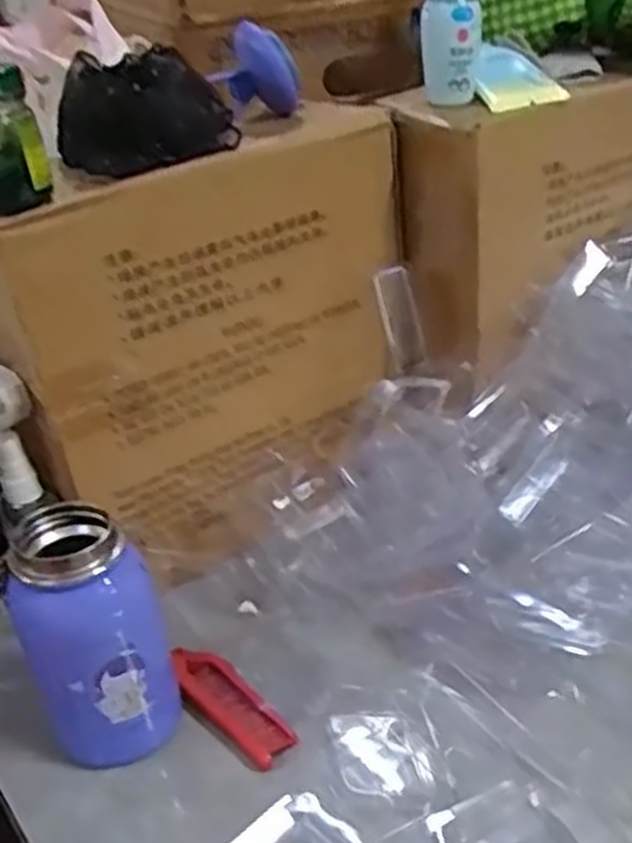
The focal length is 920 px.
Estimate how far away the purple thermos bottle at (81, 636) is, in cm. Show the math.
Opposite edges: (41, 502), (139, 761)
Real span across the line of sight ≈ 15.1 cm
Apparent span = √((139 − 41)² + (761 − 502)²) = 277 px
Distance = focal length × real span ÷ apparent span = 920 × 15.1 ÷ 277 = 50.2 cm
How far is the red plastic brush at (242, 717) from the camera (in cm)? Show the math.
Opposite edges: (173, 649), (280, 755)
Real span across the line of sight ≈ 9.0 cm
Apparent span = √((280 − 173)² + (755 − 649)²) = 151 px
Distance = focal length × real span ÷ apparent span = 920 × 9.0 ÷ 151 = 54.8 cm
